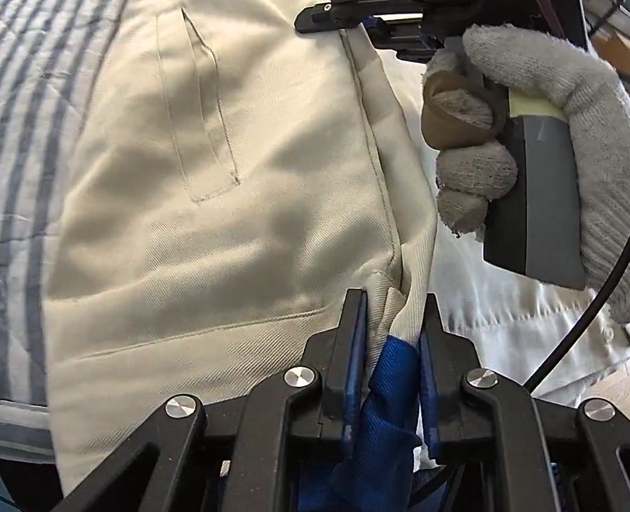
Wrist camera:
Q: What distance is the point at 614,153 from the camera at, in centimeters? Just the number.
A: 10.2
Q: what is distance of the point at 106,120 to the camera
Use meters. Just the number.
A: 0.163
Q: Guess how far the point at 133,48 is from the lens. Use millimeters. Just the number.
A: 200
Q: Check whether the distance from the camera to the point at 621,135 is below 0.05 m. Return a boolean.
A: false
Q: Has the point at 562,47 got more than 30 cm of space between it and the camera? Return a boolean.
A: false
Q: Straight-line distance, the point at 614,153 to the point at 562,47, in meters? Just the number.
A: 0.044
